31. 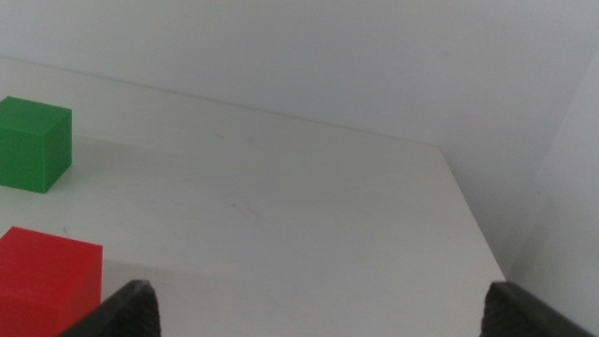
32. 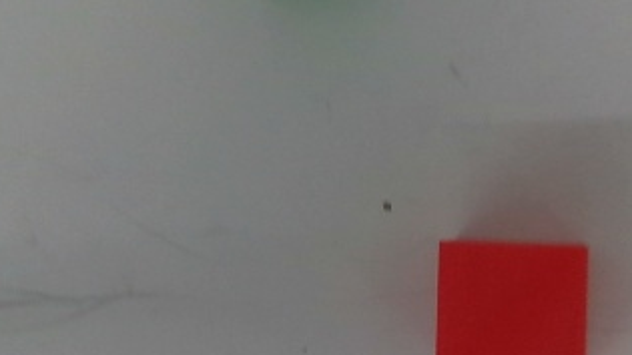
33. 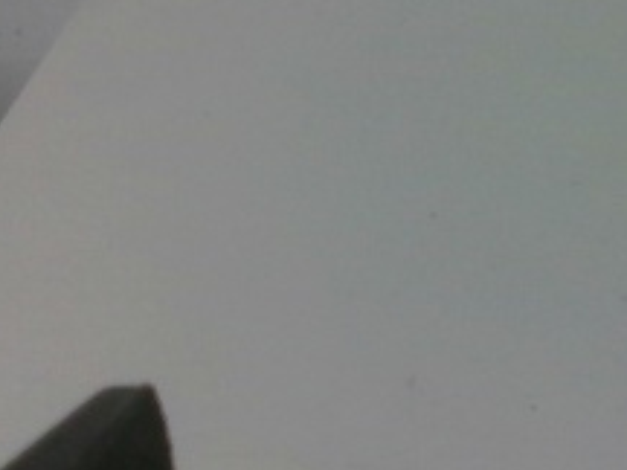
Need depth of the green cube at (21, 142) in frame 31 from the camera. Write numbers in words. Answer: Forty centimetres
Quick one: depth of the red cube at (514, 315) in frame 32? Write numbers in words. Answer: Thirty centimetres
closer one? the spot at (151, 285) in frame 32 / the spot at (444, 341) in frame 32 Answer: The spot at (444, 341) in frame 32
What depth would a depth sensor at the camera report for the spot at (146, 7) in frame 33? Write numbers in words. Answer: Sixty-three centimetres
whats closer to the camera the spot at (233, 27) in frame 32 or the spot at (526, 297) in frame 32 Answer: The spot at (526, 297) in frame 32
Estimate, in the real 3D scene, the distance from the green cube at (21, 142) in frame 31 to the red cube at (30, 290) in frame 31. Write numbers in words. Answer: Eighteen centimetres
